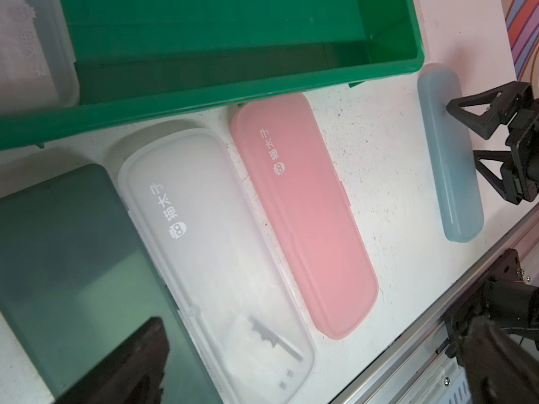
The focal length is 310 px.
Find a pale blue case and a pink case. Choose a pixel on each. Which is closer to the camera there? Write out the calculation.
Pale blue case: pixel (447, 135), depth ≈ 40.5 cm
Pink case: pixel (275, 129), depth ≈ 26.0 cm
Depths: 26.0 < 40.5
Closer to the camera: pink case
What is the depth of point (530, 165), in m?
0.342
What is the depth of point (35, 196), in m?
0.165
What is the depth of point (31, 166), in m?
0.182
